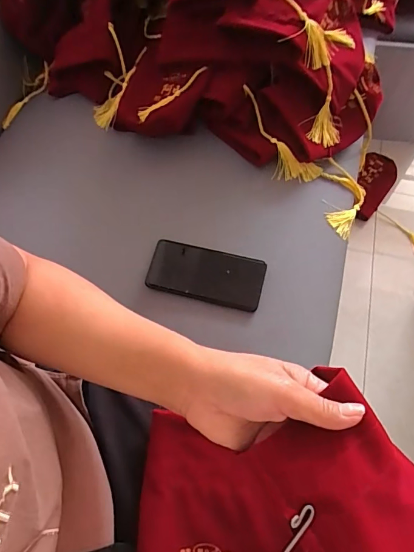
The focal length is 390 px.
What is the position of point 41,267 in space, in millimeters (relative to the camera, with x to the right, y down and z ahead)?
(-150, -7, 352)

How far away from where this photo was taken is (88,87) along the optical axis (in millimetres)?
696

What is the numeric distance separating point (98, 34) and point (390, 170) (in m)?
0.85

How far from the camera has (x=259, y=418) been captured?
26.1cm

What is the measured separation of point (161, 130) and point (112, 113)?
0.10 metres

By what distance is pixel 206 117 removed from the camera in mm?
613

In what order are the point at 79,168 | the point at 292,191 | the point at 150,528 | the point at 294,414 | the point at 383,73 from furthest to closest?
the point at 383,73 → the point at 79,168 → the point at 292,191 → the point at 150,528 → the point at 294,414

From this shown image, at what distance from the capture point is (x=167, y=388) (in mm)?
285

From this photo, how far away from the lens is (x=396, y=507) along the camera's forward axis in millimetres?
242

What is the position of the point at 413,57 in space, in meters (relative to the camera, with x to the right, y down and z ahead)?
(0.512, -0.542, 0.965)

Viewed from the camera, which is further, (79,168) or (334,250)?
(79,168)

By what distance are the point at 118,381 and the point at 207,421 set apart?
3.27 inches

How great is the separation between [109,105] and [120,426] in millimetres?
523

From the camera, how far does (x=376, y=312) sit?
949 mm

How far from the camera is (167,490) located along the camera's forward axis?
1.157 feet

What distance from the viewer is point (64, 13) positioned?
2.212ft

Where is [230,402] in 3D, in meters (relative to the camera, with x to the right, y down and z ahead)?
(0.016, 0.084, 0.259)

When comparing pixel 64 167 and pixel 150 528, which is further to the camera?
pixel 64 167

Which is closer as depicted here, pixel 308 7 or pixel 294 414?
pixel 294 414

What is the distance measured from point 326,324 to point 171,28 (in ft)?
1.73

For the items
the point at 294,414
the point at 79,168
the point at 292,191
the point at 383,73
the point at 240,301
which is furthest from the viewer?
the point at 383,73

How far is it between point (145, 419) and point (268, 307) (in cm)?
22.4

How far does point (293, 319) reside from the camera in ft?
1.75
